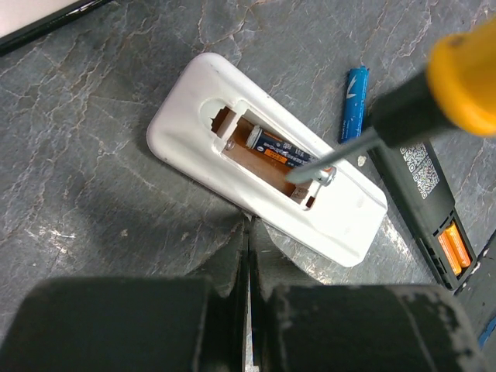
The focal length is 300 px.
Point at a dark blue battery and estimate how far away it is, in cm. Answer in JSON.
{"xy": [275, 149], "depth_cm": 13.3}
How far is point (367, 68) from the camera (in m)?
0.176
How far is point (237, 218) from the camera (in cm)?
15.1
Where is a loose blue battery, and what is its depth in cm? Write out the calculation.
Pixel: (356, 103)
Edges: (343, 103), (365, 105)
Span in the image = sqrt((365 - 343)^2 + (105 - 103)^2) = 22 px
Actual span: about 1.2 cm
Distance from the camera = focal length * actual span / span in the image = 300 * 1.2 / 22 = 16.4 cm
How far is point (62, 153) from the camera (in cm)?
11.6
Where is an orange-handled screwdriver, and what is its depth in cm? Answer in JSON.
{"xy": [465, 77], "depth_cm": 4.6}
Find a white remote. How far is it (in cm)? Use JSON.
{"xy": [194, 132], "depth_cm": 11.8}
